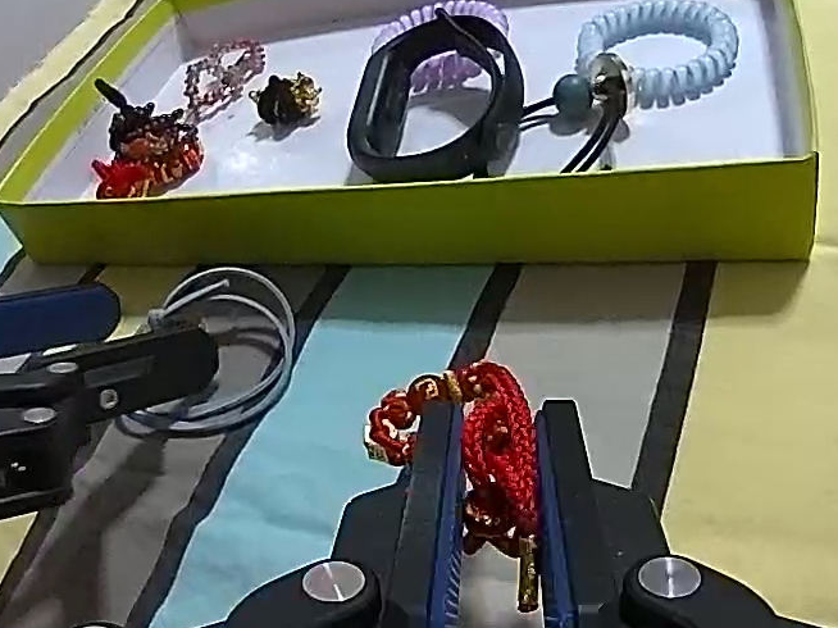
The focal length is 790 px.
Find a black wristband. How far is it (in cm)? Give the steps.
Location: (385, 83)
Edge pixels: (355, 97), (523, 97)
Apparent size = 523 − 355 = 168 px
Actual size ≈ 5.5 cm
Depth = focal length × actual size / apparent size = 790 × 5.5 / 168 = 25.9 cm
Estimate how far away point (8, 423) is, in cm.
12.8
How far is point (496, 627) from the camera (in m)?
0.142
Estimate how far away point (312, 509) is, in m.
0.171
